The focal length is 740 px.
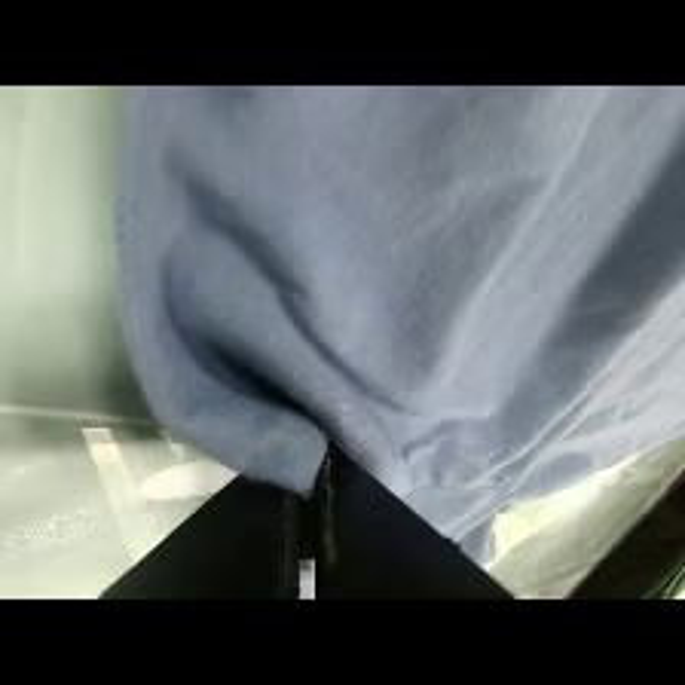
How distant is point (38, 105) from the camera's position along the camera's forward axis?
91mm

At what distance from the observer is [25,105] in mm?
90

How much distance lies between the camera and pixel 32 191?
9.7 cm

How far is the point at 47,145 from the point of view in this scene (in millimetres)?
94

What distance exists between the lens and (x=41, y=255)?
0.103 meters
